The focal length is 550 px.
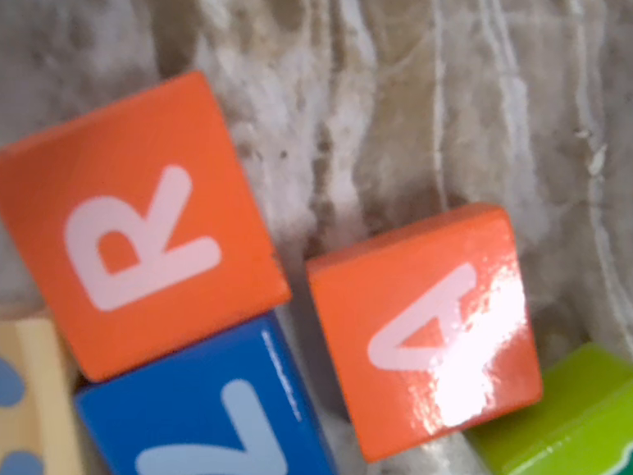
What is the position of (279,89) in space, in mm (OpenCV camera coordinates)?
(-5, -20, 90)

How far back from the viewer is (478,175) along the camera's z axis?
0.092m

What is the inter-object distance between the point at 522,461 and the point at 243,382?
44 mm

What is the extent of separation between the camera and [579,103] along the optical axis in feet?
0.303

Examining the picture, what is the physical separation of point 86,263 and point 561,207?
0.243ft

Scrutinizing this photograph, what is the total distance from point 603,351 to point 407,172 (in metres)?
0.044

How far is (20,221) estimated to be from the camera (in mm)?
75

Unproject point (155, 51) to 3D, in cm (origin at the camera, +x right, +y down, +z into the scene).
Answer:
(-2.2, -2.4, 8.9)

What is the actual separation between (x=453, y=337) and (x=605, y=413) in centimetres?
2.6

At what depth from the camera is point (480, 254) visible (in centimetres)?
7.8

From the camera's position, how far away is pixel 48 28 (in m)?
0.088

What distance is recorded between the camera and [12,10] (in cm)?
8.7

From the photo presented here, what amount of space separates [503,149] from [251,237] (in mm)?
45

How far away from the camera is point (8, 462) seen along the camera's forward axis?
0.078 meters

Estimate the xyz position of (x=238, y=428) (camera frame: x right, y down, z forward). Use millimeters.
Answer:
(-11, 26, 78)

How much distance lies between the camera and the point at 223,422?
0.078 m

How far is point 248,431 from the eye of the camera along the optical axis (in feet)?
0.257
